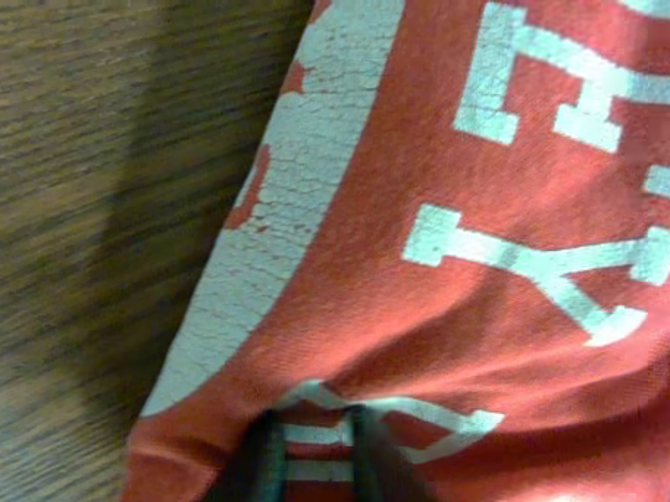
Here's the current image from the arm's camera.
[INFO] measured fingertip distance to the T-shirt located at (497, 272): 4.9 cm
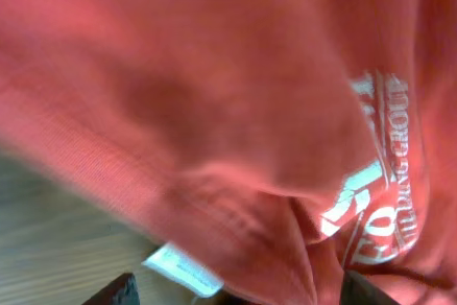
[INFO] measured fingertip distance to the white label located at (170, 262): 4.7 cm
